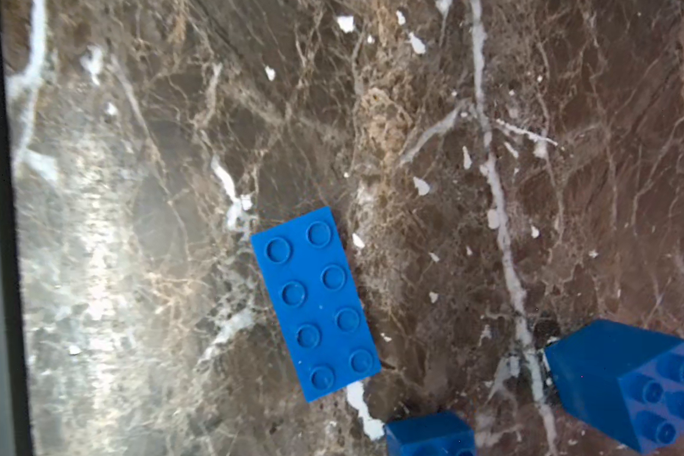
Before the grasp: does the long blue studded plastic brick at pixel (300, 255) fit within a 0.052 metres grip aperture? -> yes
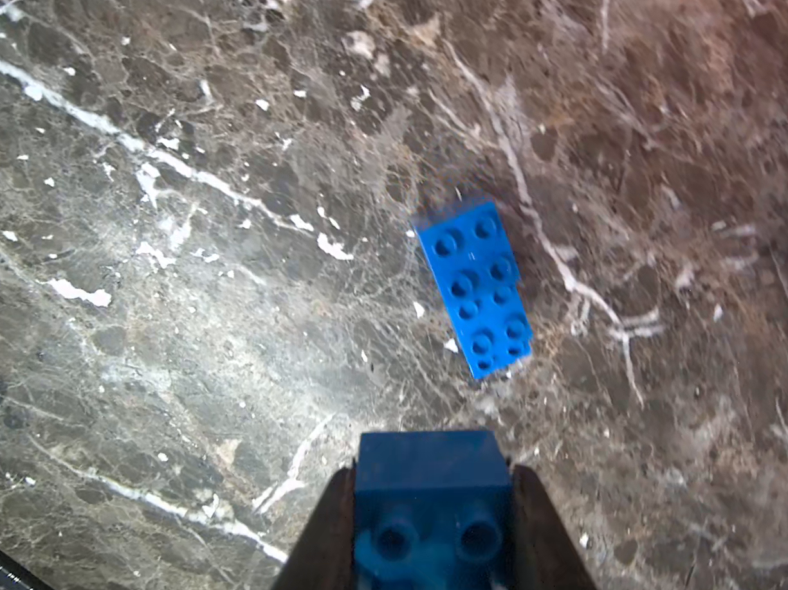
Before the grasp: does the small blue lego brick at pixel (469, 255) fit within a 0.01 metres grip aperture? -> no
